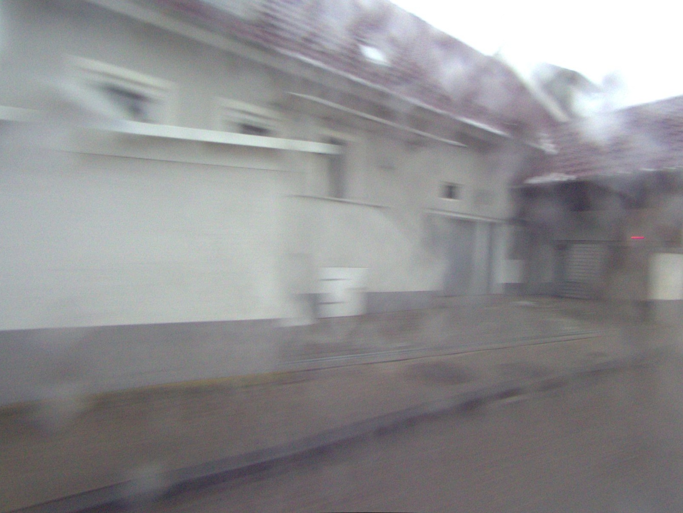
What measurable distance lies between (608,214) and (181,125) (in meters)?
13.1

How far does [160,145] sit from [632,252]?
49.3 feet

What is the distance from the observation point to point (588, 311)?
32.1 feet

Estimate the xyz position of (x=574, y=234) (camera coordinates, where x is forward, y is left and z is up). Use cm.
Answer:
(1355, -780, 69)

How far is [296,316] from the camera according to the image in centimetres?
707

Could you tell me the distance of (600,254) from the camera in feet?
47.3

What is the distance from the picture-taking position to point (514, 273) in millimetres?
13603

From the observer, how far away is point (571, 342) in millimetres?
6677

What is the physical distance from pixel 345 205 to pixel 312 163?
1414 millimetres

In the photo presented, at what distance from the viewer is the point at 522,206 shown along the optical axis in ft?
45.3

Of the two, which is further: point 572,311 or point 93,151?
point 572,311

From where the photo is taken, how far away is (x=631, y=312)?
31.3 ft

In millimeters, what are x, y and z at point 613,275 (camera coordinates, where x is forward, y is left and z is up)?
(14063, -9532, -624)

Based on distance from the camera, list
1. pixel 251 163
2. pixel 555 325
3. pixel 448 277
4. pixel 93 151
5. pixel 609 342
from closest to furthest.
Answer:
pixel 93 151
pixel 251 163
pixel 609 342
pixel 555 325
pixel 448 277

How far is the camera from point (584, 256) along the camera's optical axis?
1324 cm

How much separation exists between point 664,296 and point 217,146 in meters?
10.3

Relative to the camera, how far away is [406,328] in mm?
6847

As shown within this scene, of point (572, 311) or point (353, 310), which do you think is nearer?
point (353, 310)

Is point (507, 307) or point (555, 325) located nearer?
point (555, 325)

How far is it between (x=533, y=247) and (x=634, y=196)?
11.3 feet

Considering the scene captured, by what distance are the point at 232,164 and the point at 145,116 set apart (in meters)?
0.86

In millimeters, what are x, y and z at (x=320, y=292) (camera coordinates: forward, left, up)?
(7783, 362, -639)

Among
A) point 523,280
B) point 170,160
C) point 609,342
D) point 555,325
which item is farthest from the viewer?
point 523,280
